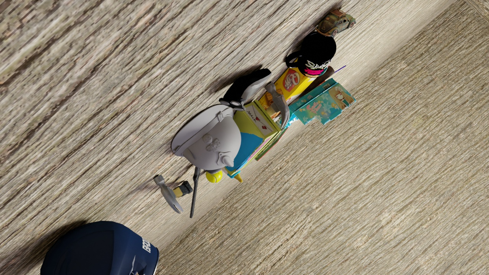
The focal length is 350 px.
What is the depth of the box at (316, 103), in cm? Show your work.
Opposite edges: (285, 128), (344, 88)
True span parallel to the image plane ≈ 23.2 cm
Apparent span = √((344 − 285)² + (128 − 88)²) = 71 px
Distance from the camera = focal length × true span ÷ apparent span = 350 × 23.2 ÷ 71 = 114.4 cm
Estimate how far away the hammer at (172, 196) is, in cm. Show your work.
Opposite edges: (157, 175), (182, 212)
True span parallel to the image plane ≈ 14.1 cm
Apparent span = √((182 − 157)² + (212 − 175)²) = 45 px
Distance from the camera = focal length × true span ÷ apparent span = 350 × 14.1 ÷ 45 = 109.7 cm
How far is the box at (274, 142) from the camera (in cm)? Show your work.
Opposite edges: (282, 119), (255, 159)
True span parallel to the image plane ≈ 16.2 cm
Apparent span = √((282 − 255)² + (159 − 119)²) = 48 px
Distance from the camera = focal length × true span ÷ apparent span = 350 × 16.2 ÷ 48 = 118.1 cm
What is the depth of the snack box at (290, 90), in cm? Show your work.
Opposite edges: (311, 77), (271, 118)
True span parallel to the image plane ≈ 17.0 cm
Apparent span = √((311 − 271)² + (118 − 77)²) = 57 px
Distance from the camera = focal length × true span ÷ apparent span = 350 × 17.0 ÷ 57 = 104.4 cm
